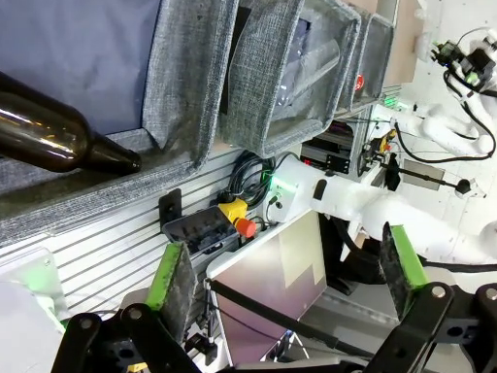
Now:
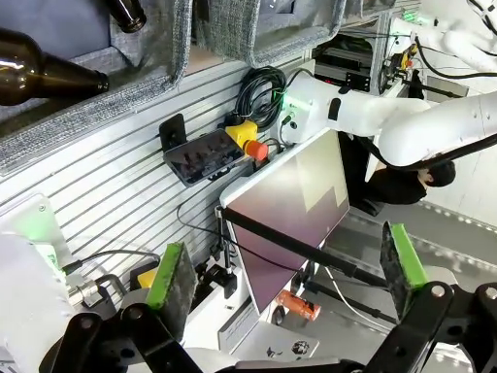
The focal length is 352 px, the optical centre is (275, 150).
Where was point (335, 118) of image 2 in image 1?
[320, 197]
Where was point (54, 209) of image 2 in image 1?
[57, 264]
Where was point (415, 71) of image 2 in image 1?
[393, 154]
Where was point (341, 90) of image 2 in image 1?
[327, 174]
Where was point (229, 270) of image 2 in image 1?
[211, 339]
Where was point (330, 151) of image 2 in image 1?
[311, 230]
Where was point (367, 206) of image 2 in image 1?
[341, 285]
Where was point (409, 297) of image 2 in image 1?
on the gripper
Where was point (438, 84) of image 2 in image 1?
[414, 167]
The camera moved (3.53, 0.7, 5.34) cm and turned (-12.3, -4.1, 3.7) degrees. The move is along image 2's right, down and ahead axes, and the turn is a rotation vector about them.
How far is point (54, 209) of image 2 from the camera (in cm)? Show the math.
Same point in image 1: (57, 264)
Lens distortion: too large to triangulate
Depth by eye ≈ 44.3 cm
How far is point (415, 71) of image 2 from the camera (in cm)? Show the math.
Same point in image 1: (393, 154)
Lens distortion: too large to triangulate
Depth by eye ≈ 234.4 cm
